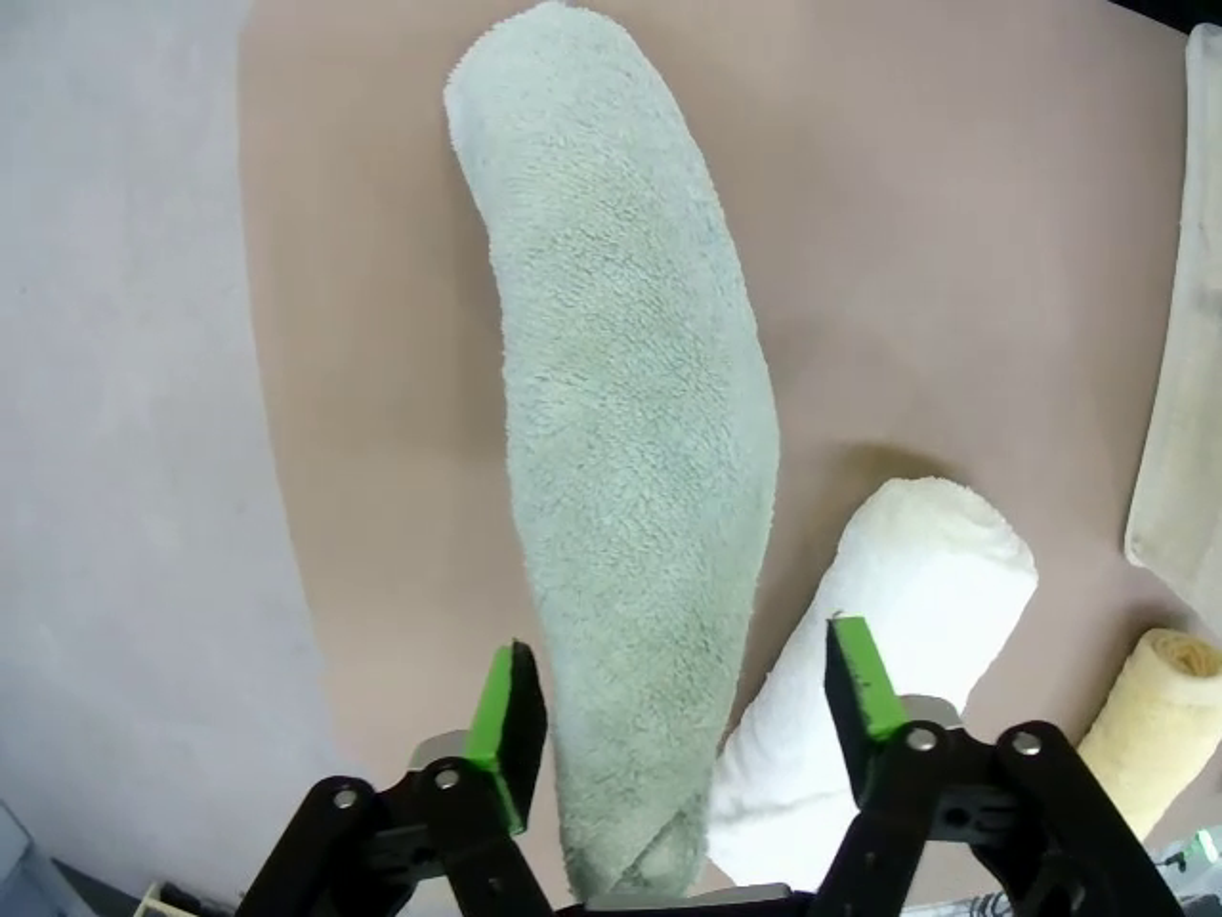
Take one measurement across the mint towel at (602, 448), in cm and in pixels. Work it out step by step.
True size ≈ 5.9 cm
Opposite edges: (508, 463), (776, 421)
Size in the image = √((776 - 508)² + (463 - 421)²) = 271 px
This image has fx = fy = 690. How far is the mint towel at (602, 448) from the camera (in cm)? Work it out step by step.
Depth = focal length · true size / size in the image = 690 · 5.9 / 271 = 15.0 cm
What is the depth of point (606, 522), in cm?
12.6
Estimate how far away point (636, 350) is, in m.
0.142
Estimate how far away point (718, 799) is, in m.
0.300
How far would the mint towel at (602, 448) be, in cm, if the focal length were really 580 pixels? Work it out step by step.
Depth = focal length · true size / size in the image = 580 · 5.9 / 271 = 12.6 cm
